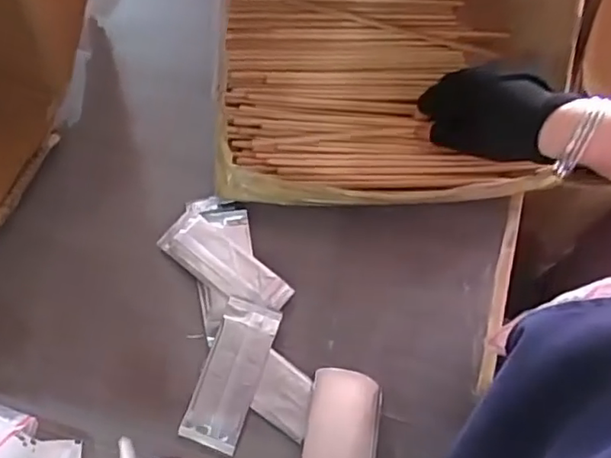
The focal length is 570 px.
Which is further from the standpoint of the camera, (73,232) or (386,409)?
(73,232)

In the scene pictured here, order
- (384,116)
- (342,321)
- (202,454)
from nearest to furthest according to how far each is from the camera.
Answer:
1. (202,454)
2. (342,321)
3. (384,116)

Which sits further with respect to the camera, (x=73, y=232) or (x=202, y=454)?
(x=73, y=232)

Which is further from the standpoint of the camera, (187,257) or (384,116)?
(384,116)

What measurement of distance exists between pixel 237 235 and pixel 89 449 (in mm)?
221

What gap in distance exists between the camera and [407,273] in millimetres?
531

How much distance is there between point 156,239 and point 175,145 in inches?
4.05

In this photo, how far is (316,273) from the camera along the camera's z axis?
1.708 feet

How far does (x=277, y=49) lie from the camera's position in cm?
59.6

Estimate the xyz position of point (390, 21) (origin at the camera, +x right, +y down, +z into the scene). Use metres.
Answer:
(0.085, -0.212, 0.622)

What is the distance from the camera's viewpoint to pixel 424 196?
1.703 feet

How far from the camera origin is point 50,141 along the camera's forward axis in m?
0.54

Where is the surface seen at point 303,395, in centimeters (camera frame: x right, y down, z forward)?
(-0.2, 13.7, 46.9)

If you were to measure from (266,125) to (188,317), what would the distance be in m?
0.20

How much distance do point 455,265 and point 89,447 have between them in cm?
35.2

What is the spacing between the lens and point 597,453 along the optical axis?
26.6cm

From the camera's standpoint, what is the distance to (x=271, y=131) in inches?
21.55

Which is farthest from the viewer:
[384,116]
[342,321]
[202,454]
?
[384,116]

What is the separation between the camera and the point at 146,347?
1.571 ft

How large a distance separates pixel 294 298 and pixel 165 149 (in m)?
0.20

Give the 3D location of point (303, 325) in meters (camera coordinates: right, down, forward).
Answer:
(-0.003, 0.084, 0.496)

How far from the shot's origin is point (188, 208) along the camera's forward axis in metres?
0.53

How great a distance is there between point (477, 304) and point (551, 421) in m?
0.23
